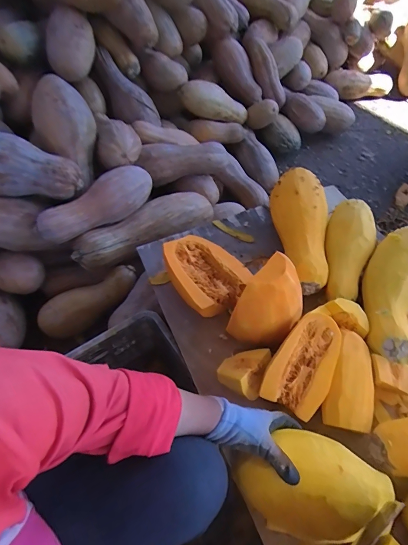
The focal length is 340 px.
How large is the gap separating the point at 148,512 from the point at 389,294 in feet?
1.88

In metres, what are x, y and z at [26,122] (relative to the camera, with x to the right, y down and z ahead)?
(-0.482, -0.408, 0.920)

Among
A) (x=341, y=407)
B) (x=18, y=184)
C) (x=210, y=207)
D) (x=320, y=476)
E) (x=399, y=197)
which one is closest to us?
(x=320, y=476)

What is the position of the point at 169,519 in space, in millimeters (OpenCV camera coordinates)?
(-40, 289, 396)

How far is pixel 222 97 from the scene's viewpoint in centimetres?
123.9

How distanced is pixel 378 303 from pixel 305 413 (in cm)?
27.5

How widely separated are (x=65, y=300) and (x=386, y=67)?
2.04 metres

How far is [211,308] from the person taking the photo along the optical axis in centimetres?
67.6

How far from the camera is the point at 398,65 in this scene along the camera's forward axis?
178.9cm

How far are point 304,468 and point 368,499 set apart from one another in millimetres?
91

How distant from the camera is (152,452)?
40.1 centimetres

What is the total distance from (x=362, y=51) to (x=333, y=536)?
2.03 metres

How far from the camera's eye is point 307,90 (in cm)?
160.0

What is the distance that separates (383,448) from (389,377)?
0.13 m

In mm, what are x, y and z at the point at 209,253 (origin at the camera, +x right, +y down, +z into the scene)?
(12, -43, 762)

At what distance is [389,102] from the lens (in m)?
1.73

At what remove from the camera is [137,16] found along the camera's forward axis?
114.6 centimetres

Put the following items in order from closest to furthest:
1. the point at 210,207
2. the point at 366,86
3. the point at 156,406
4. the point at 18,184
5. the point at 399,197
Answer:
the point at 156,406 < the point at 18,184 < the point at 210,207 < the point at 399,197 < the point at 366,86

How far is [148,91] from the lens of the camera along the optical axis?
1.25 metres

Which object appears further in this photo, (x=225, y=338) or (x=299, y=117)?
(x=299, y=117)

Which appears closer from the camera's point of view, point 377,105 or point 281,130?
point 281,130

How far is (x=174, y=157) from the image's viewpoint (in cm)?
103.4

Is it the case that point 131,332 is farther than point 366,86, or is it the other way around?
point 366,86
